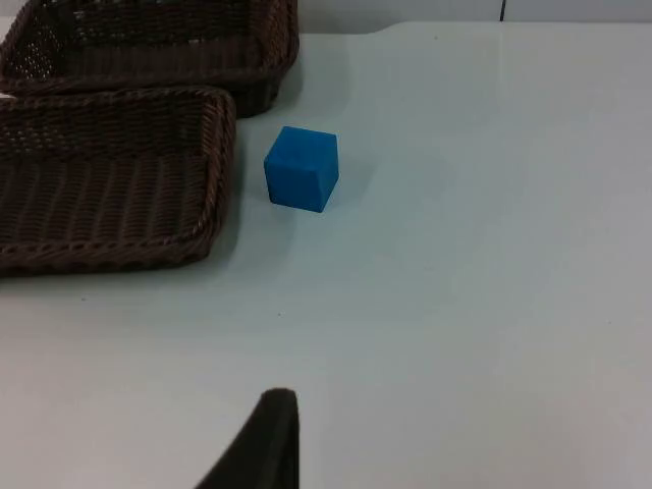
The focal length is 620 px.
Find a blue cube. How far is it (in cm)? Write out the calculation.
Location: (302, 172)
Opposite edges: (294, 207), (309, 130)
Apparent size = √((309 - 294)² + (207 - 130)²) = 78 px
Real size ≈ 6.7 cm
Depth = focal length × real size / apparent size = 620 × 6.7 / 78 = 53.3 cm
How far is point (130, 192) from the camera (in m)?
0.552
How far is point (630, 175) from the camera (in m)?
0.543
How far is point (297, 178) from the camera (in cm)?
51.6
